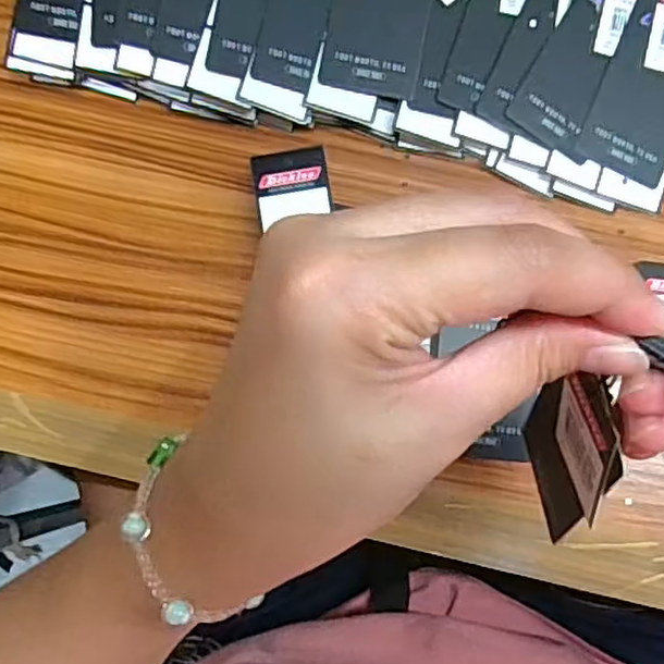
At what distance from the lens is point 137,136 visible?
39.8cm

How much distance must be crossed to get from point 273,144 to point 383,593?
0.28m

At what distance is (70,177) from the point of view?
397 mm

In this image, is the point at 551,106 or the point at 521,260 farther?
the point at 551,106

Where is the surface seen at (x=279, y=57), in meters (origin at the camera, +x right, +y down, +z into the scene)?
(-0.026, -0.138, 0.371)

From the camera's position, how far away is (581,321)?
0.15 m

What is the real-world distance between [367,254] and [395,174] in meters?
0.25

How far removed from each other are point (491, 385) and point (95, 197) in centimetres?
30.3

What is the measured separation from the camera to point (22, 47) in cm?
38.3

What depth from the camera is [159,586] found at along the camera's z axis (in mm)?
179

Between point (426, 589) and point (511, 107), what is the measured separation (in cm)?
28.9

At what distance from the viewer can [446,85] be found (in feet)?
1.21

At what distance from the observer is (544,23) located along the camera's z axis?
36.9 cm

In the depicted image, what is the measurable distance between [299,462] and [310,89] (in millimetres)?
269

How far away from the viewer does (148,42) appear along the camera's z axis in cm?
37.8

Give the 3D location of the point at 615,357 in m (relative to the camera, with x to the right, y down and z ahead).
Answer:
(0.062, 0.006, 0.150)

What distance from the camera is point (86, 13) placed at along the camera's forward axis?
1.249ft

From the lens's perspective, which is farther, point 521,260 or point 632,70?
point 632,70

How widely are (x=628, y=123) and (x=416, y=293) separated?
29.0cm

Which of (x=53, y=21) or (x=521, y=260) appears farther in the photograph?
(x=53, y=21)

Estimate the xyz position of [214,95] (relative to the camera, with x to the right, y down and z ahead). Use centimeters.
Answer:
(-5.9, -12.0, 37.5)
